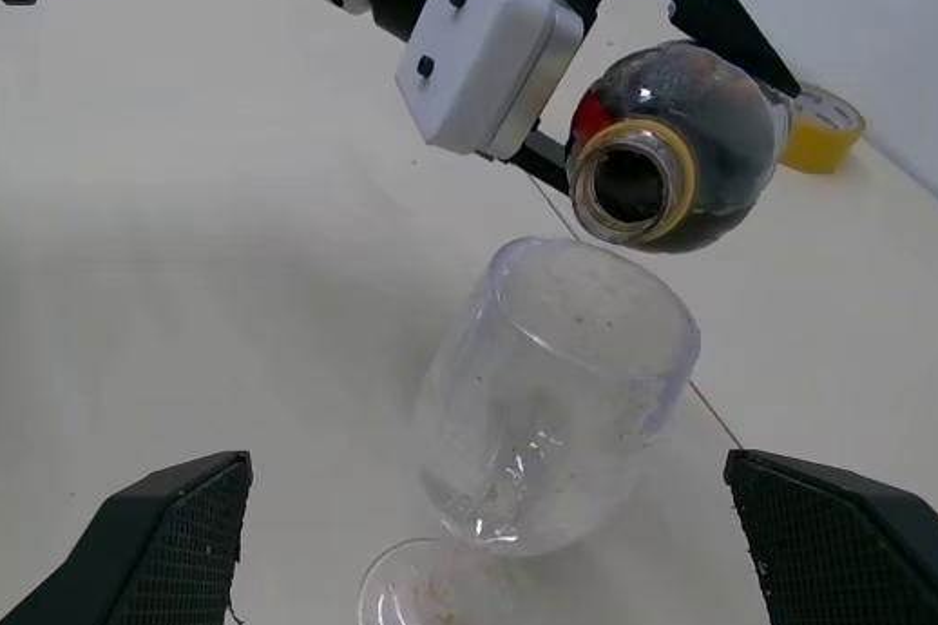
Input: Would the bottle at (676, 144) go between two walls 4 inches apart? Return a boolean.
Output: true
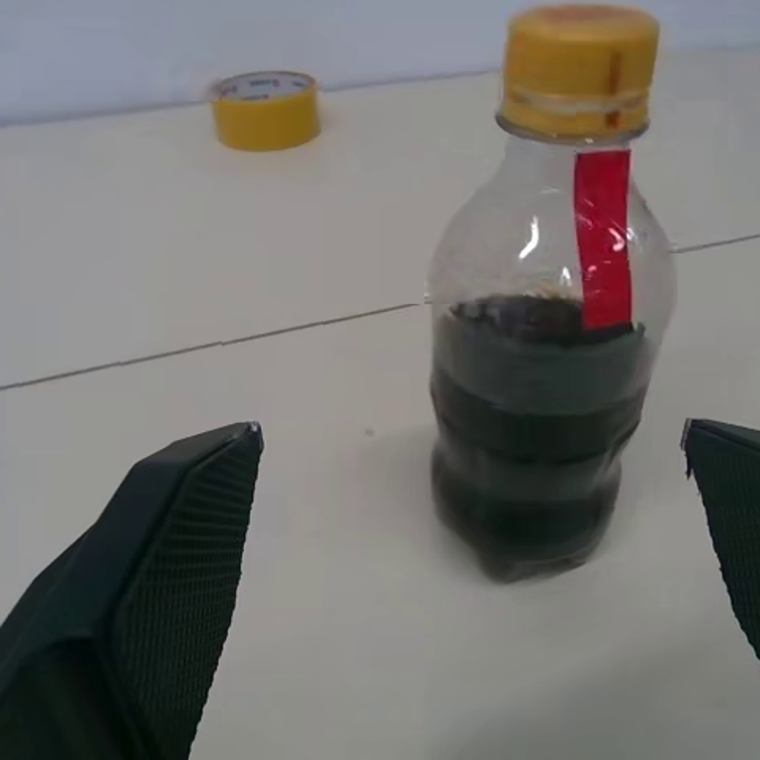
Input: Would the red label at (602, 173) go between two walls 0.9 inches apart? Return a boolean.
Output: true
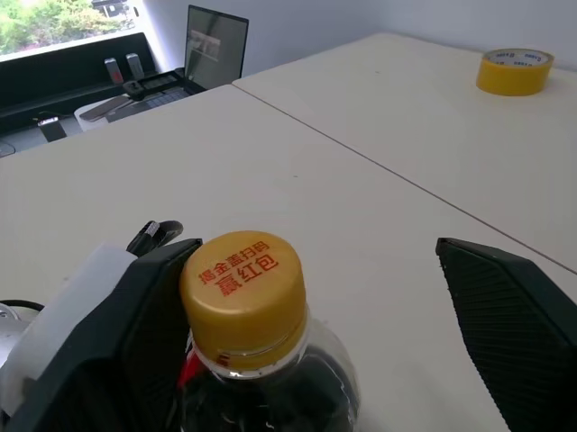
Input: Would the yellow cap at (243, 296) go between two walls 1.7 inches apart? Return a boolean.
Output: true
